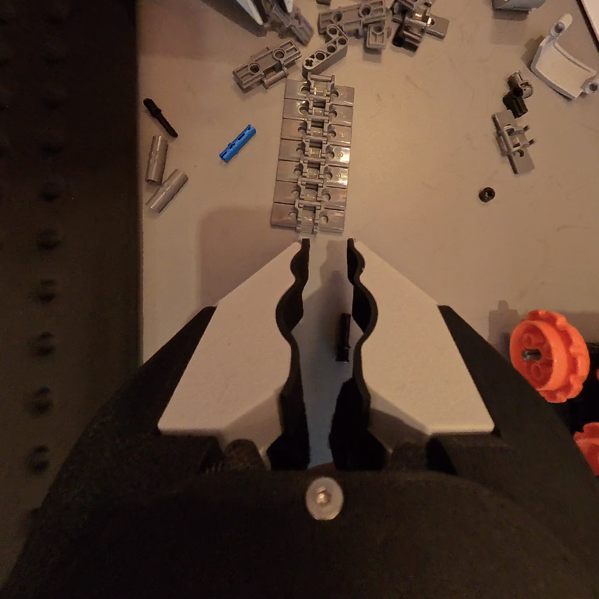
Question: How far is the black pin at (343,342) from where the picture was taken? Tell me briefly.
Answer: Around 6.3 inches.

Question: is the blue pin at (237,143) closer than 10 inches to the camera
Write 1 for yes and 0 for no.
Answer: 1

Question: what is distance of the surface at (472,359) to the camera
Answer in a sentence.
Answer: The depth is 3.0 inches.

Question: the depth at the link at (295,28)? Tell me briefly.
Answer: 6.7 inches or so.

